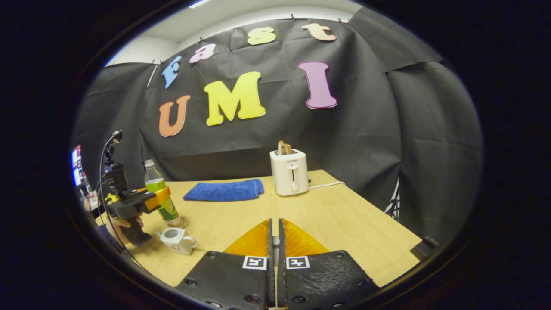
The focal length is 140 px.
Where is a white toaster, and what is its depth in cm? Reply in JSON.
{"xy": [289, 168], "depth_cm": 45.7}
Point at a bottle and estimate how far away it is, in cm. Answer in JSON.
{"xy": [153, 179], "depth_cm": 26.3}
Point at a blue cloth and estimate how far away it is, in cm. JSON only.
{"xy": [246, 190], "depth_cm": 55.0}
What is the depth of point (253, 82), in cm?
59.1
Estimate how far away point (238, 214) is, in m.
0.397
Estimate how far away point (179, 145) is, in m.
0.732
